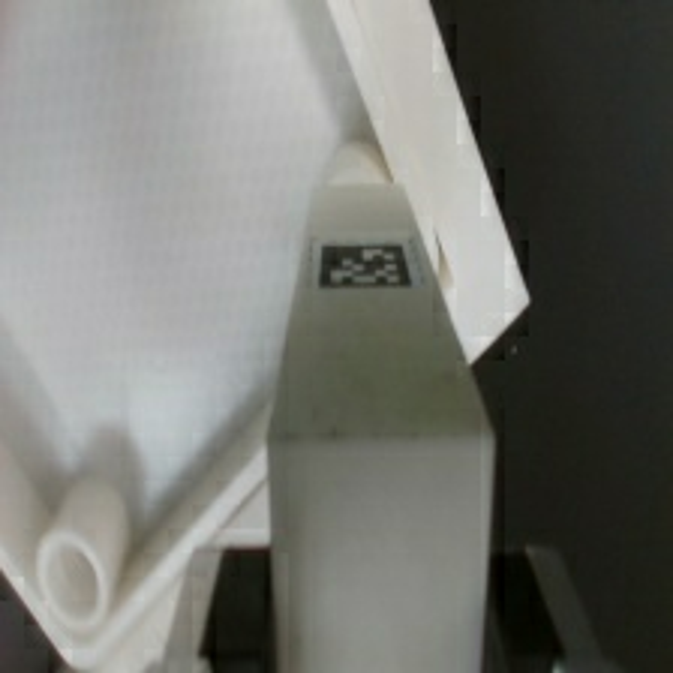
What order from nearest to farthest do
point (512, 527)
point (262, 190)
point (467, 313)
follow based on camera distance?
1. point (467, 313)
2. point (262, 190)
3. point (512, 527)

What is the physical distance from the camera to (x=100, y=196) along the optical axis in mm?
205

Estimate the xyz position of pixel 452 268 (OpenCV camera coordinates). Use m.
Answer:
(0.041, -0.013, 0.177)

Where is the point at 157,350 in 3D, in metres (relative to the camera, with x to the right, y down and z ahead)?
(-0.086, 0.005, 0.222)

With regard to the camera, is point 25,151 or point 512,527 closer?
point 25,151

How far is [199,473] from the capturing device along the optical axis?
23.7 cm

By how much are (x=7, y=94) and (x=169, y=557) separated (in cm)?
13.0

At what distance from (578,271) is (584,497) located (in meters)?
0.067

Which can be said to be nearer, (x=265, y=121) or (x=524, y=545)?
(x=265, y=121)

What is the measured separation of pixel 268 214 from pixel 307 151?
23mm

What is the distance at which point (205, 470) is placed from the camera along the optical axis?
23.6cm

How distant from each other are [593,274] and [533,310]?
25 millimetres

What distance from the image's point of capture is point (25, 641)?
274 mm

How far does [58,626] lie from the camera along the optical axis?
0.234 meters

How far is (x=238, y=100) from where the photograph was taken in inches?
7.59

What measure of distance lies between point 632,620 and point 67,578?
0.930 ft

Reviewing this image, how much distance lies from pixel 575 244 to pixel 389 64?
0.316 feet

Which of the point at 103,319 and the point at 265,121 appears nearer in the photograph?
the point at 265,121

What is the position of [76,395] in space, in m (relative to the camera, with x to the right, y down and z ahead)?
(-0.127, 0.017, 0.229)

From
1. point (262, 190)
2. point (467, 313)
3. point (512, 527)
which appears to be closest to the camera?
point (467, 313)

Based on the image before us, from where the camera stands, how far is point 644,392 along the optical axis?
214mm

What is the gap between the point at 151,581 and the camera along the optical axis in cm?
22.2

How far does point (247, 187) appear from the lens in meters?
0.201
